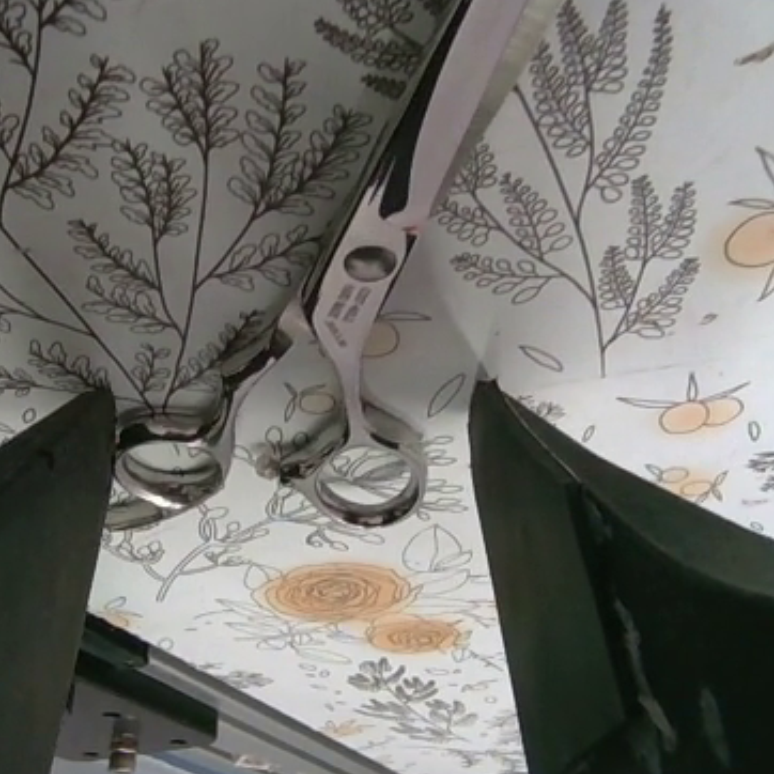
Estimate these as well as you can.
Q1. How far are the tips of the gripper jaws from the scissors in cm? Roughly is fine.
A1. That's about 8 centimeters.

